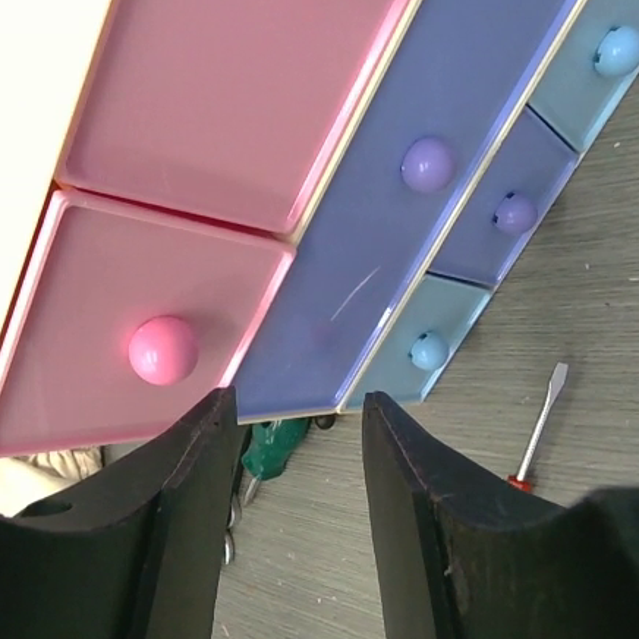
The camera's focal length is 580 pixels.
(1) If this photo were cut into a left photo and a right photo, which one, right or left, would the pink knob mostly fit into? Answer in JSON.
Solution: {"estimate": "left"}
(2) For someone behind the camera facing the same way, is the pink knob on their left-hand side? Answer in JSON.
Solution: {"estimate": "yes"}
